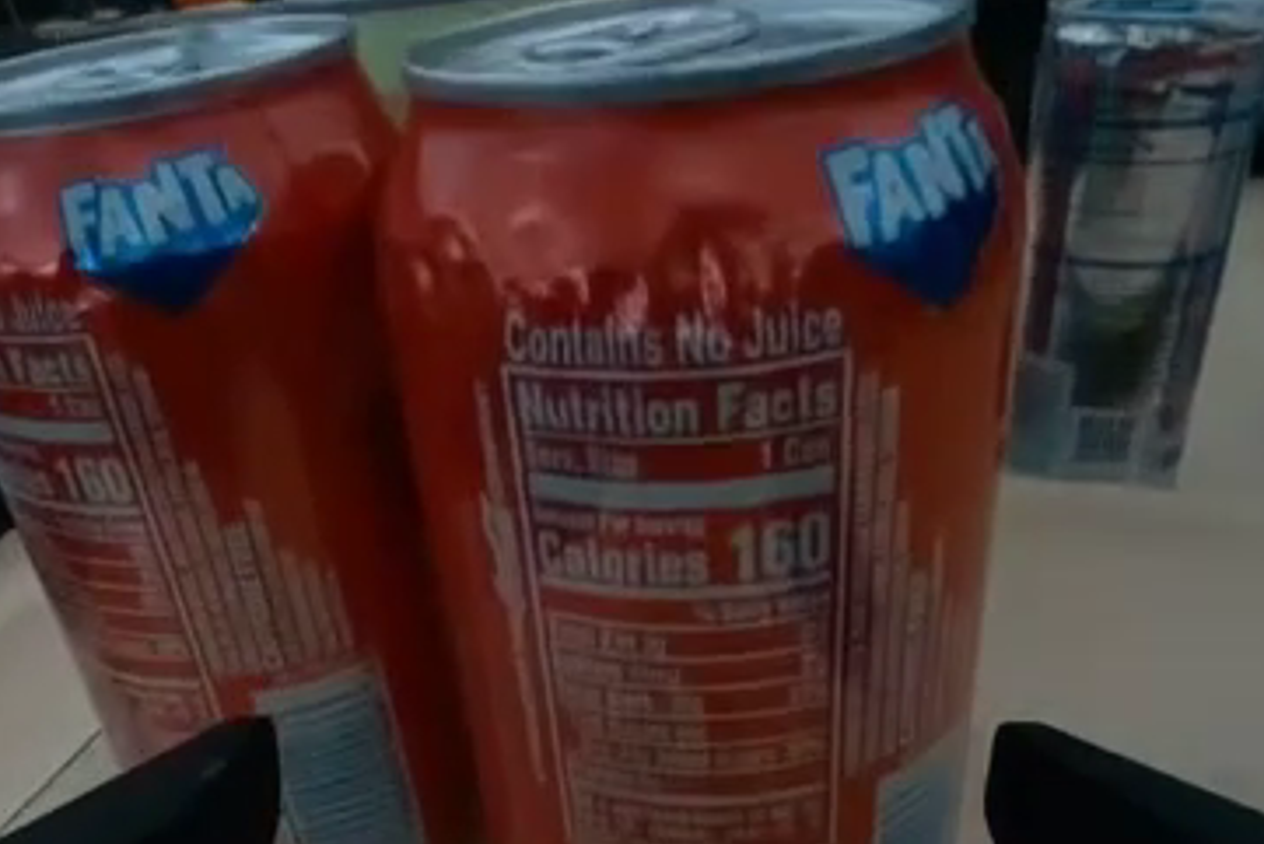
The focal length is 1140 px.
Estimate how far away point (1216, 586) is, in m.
0.230
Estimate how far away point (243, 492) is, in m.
0.136
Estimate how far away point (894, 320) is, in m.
0.095
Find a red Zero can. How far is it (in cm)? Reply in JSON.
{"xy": [702, 225], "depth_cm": 9.1}
